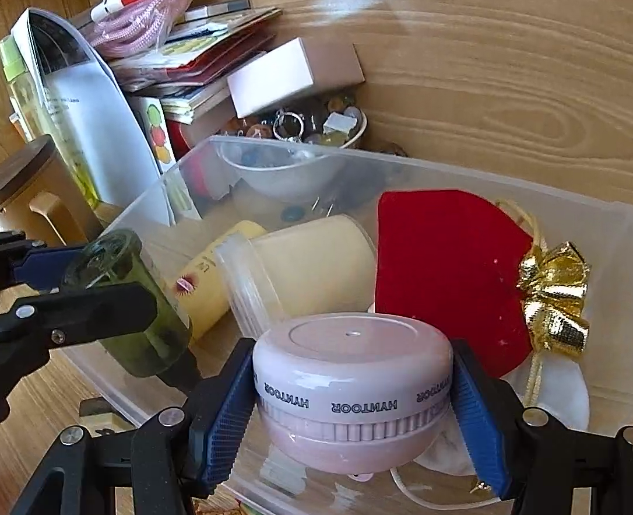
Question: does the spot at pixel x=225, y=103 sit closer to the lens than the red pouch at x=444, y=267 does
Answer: no

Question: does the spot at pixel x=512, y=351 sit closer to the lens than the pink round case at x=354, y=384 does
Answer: no

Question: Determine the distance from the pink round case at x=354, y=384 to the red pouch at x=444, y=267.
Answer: About 6.7 centimeters, straight-line.

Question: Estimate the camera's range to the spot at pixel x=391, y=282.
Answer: That's 13.5 centimeters.

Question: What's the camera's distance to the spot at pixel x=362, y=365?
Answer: Around 8.3 centimeters.

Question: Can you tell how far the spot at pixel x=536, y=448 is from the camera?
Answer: About 5.9 centimeters.

